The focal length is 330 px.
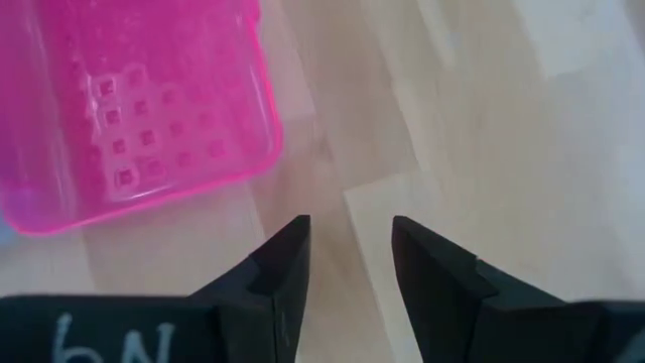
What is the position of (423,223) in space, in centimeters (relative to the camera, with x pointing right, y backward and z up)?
(5.9, -19.0, -2.5)

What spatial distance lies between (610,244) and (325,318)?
0.585 feet

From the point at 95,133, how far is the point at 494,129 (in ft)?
0.765

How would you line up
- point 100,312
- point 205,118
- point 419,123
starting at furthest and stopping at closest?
point 419,123 → point 205,118 → point 100,312

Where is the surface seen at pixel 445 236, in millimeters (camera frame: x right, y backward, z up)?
(72, -190, -32)

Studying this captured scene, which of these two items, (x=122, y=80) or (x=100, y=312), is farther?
(x=122, y=80)

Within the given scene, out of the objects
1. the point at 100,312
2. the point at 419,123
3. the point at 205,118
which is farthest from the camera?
the point at 419,123

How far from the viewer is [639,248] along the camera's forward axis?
0.646ft

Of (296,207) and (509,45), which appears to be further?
(509,45)

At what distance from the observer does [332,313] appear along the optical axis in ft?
0.592

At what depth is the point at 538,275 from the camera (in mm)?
191

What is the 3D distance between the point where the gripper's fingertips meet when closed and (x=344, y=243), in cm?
7.8

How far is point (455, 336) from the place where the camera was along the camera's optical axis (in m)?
0.069

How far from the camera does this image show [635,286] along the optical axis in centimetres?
19.4

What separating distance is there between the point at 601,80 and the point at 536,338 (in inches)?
9.40

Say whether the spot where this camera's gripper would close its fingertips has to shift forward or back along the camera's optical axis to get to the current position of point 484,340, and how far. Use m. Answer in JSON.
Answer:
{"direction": "back", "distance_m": 0.051}

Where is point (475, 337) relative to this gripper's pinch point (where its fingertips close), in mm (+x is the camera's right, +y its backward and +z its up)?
(18, 48, -11)

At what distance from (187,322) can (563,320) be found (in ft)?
0.151

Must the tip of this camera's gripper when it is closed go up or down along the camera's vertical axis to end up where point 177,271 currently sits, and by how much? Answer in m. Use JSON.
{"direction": "down", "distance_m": 0.031}

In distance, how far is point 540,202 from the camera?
0.645 feet

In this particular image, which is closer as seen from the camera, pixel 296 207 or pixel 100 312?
pixel 100 312

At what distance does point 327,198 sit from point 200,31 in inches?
4.61

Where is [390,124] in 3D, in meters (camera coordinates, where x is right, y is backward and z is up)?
(0.041, -0.196, 0.034)

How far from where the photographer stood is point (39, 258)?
171 millimetres

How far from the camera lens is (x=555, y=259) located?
0.193 meters

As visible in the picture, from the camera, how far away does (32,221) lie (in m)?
0.157

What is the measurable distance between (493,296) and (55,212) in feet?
0.658
